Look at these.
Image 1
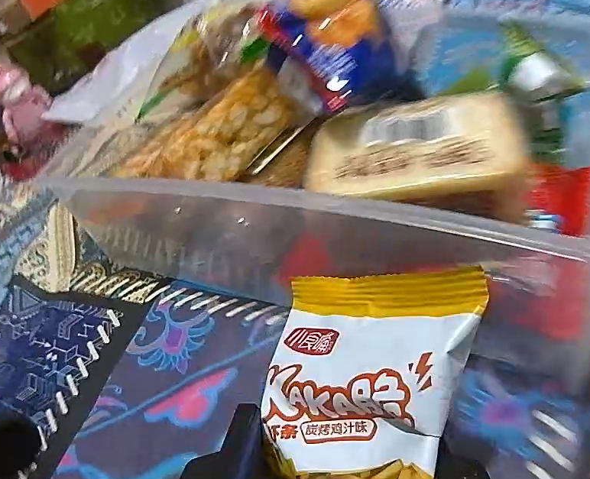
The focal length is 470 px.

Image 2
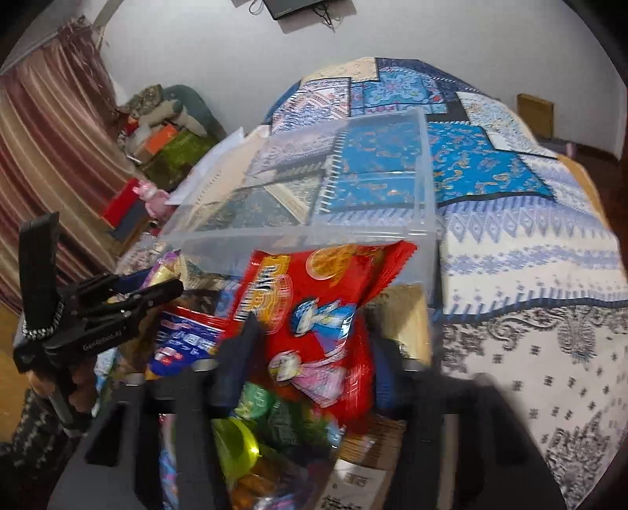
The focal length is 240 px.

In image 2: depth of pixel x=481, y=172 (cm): 19.4
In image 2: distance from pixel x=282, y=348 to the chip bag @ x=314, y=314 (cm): 2.2
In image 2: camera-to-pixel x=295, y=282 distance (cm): 12.5
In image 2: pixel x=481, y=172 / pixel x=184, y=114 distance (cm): 172.3
